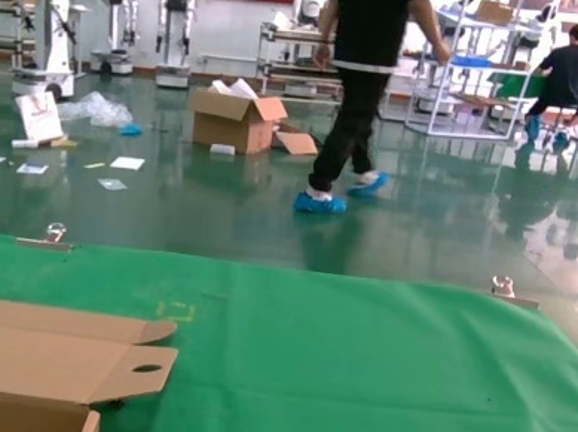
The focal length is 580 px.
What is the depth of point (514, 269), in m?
2.91
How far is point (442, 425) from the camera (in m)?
0.48
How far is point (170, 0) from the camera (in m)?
6.33
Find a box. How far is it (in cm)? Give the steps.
Location: (238, 122)
Edges: (196, 118), (272, 127)
Apparent size = √((272 − 196)² + (127 − 118)²) = 77 px
Physical size ≈ 56.4 cm
Depth = focal length × physical size ÷ apparent size = 580 × 56.4 ÷ 77 = 424.8 cm
